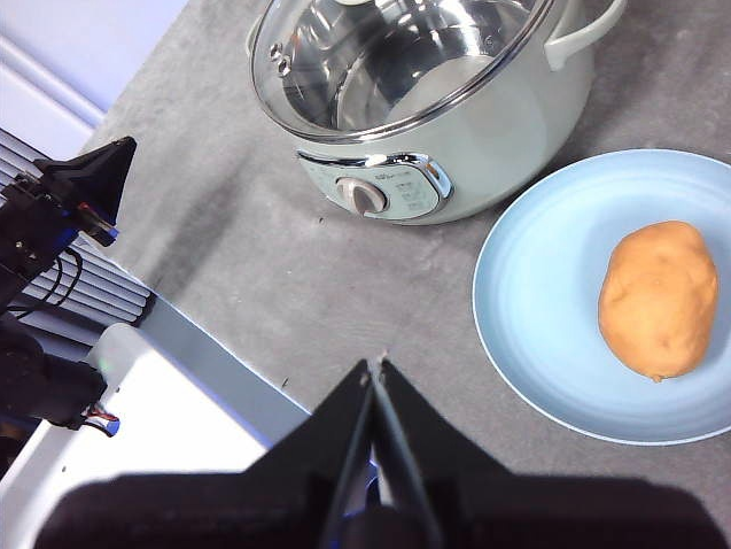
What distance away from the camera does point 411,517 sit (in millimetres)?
77

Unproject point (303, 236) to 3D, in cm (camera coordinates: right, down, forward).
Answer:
(-6.2, -3.8, 51.5)

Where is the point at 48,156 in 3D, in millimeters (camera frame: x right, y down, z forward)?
(-855, -318, 1417)

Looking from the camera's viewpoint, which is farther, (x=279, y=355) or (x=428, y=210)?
(x=279, y=355)

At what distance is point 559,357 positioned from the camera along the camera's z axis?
35.3cm

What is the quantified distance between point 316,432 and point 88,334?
5.908 ft

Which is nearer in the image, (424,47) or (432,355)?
(432,355)

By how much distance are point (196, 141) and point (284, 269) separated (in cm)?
26.0

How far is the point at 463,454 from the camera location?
0.085 metres

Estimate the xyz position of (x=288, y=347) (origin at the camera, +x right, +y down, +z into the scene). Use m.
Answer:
(-0.069, 0.066, 0.469)

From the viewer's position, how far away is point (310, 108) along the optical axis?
444 mm

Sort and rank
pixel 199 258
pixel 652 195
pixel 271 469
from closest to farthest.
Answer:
pixel 271 469 < pixel 652 195 < pixel 199 258

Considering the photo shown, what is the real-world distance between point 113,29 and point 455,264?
127.5cm

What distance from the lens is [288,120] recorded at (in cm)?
39.9

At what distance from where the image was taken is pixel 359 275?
1.526 ft

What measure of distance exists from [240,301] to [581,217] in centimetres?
32.3

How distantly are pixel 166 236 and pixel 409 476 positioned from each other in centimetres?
58.8

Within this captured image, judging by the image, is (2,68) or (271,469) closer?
(271,469)

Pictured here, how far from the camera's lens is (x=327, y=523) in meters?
0.070

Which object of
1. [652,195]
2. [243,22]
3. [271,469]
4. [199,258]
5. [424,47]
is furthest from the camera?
[243,22]

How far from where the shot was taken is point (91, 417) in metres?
0.547

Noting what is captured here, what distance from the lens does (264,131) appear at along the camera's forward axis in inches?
23.96

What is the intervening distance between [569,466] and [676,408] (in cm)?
7.3
